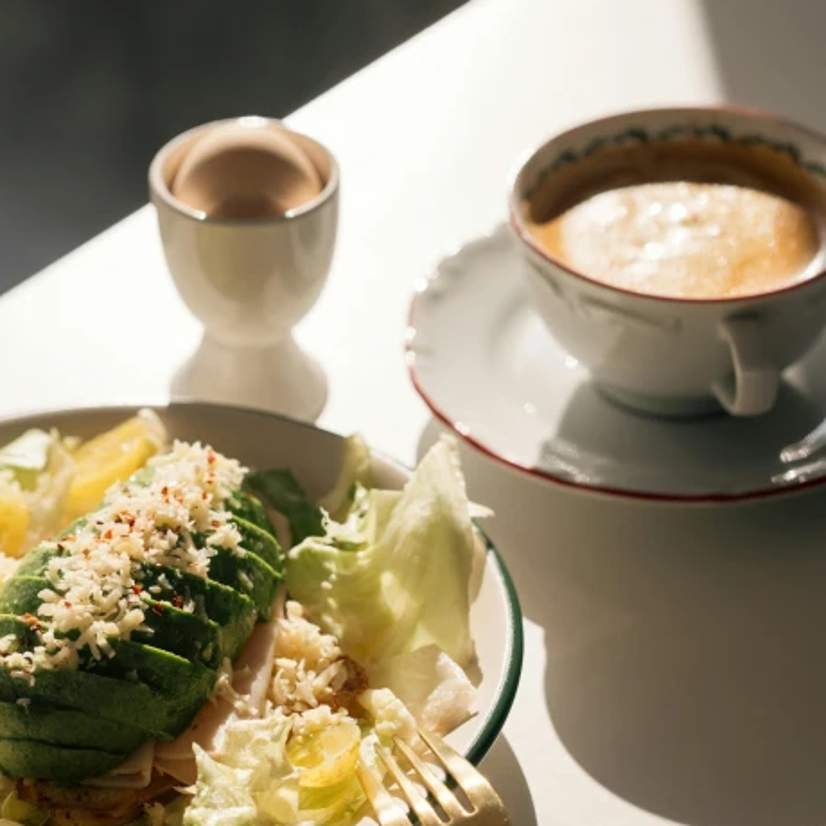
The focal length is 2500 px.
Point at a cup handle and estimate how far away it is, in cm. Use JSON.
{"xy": [747, 369], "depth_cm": 60.1}
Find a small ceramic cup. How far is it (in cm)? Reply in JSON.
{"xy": [250, 279], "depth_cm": 64.6}
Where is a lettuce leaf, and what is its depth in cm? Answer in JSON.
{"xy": [395, 568], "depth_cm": 55.5}
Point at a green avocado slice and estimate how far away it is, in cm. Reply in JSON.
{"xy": [97, 695], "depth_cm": 51.2}
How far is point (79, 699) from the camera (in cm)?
51.1
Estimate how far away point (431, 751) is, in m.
0.508
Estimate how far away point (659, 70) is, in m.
0.816
